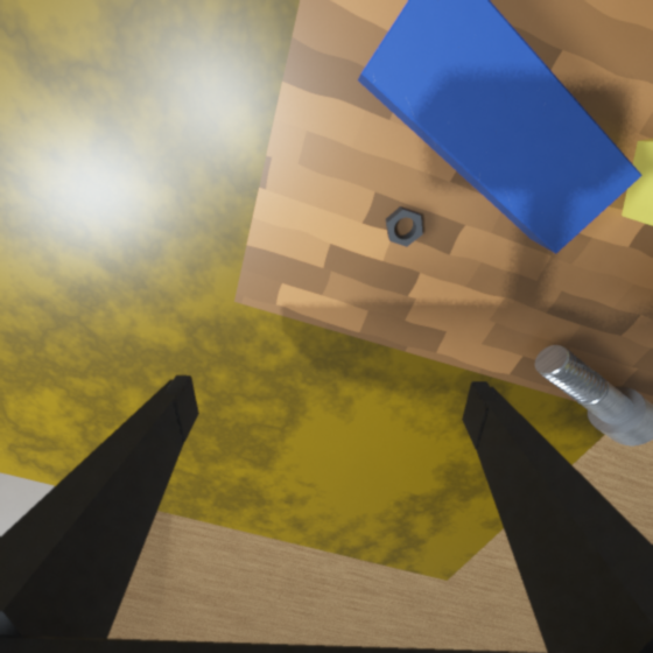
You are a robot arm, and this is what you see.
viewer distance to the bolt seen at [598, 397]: 0.203 metres.
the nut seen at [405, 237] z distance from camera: 0.180 metres.
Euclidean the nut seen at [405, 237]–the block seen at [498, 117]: 0.062 metres.
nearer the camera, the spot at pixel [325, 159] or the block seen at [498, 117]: The block seen at [498, 117].
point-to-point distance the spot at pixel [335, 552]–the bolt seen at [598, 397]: 0.254 metres.
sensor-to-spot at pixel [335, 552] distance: 0.328 metres.
